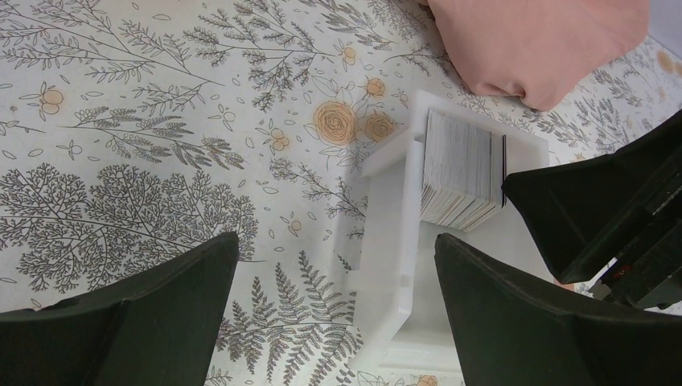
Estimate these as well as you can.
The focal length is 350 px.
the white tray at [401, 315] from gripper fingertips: 6.7cm
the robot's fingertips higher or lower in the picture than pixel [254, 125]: lower
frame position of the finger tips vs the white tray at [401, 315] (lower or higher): higher
